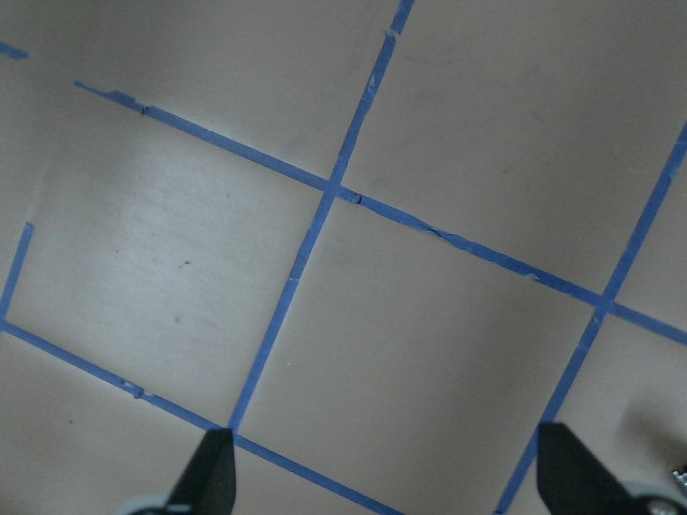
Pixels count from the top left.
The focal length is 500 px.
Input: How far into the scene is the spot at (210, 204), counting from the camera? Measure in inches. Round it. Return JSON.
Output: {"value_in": 17}
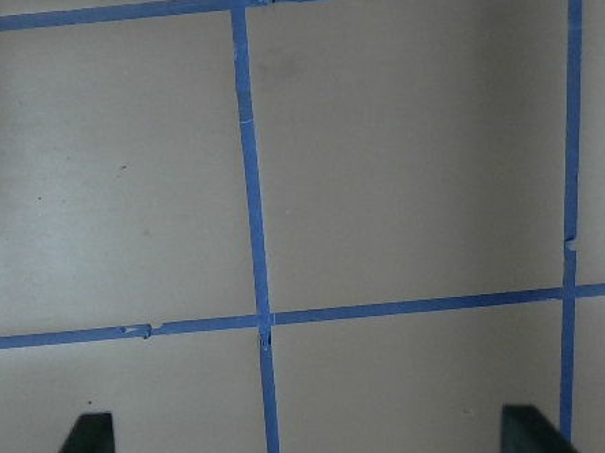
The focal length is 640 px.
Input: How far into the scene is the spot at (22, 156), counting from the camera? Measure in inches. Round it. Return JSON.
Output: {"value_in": 18}
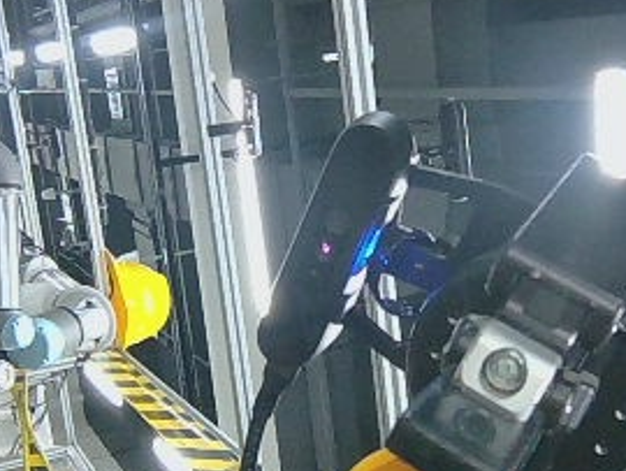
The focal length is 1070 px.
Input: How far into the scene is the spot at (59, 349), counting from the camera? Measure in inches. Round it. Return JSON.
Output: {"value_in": 99}
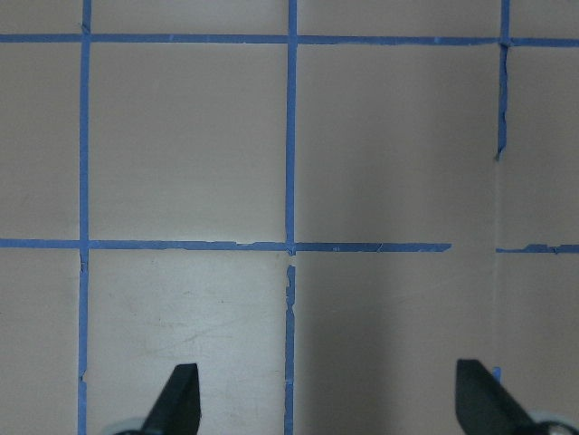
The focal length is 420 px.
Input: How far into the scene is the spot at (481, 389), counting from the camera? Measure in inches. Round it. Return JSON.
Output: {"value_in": 5}
